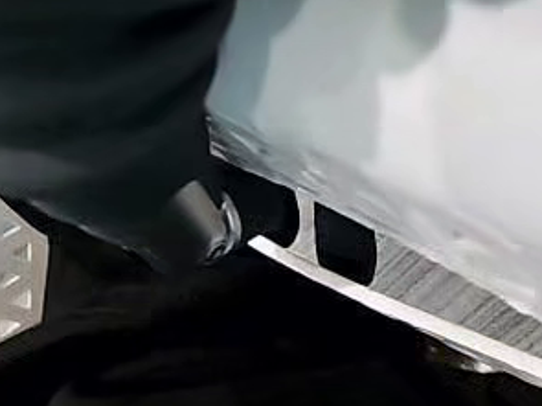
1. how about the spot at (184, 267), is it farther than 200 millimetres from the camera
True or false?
false
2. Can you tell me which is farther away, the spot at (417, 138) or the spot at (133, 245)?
spot at (133, 245)
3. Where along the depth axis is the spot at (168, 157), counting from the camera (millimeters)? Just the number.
73
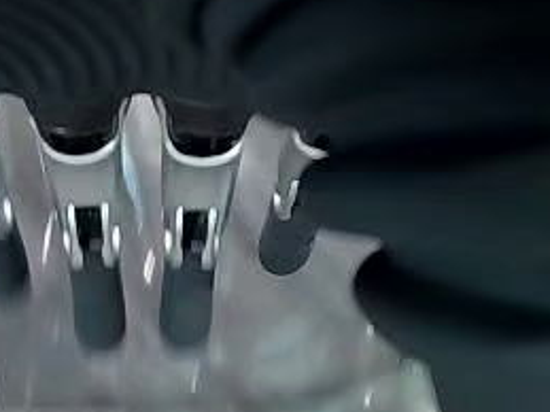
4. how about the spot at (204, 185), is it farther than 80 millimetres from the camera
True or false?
true
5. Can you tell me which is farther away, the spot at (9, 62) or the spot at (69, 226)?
spot at (69, 226)
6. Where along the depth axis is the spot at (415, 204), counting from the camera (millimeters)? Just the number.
68
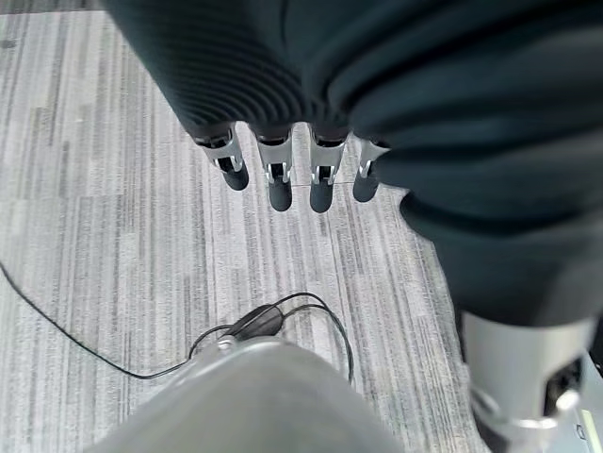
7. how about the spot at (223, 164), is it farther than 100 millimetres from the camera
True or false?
true
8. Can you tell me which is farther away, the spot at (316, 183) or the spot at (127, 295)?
spot at (127, 295)
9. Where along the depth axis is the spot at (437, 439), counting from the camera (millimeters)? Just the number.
533
